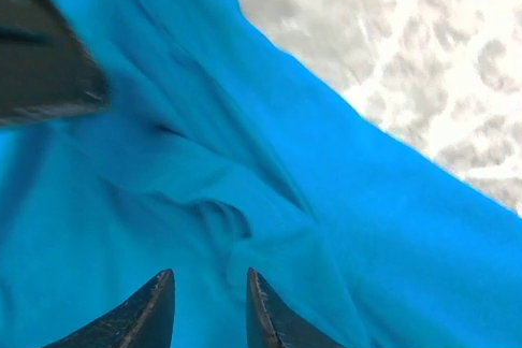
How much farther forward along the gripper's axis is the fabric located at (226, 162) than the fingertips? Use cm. ~5.3 centimeters
